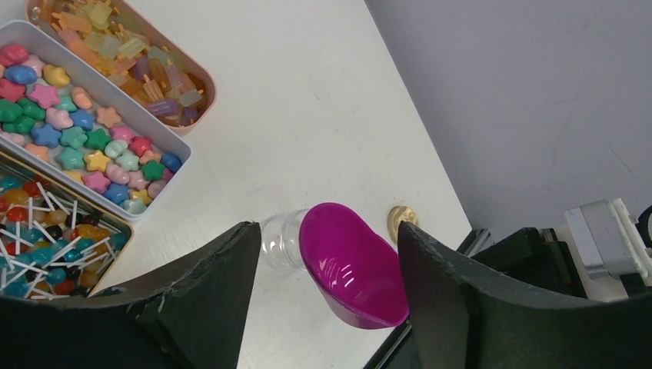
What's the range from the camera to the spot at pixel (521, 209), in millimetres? 799 mm
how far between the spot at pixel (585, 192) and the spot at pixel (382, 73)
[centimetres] 50 cm
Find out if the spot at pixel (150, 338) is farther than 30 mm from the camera Yes
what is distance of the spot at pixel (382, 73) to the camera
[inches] 29 in
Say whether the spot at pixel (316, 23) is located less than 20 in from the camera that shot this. No
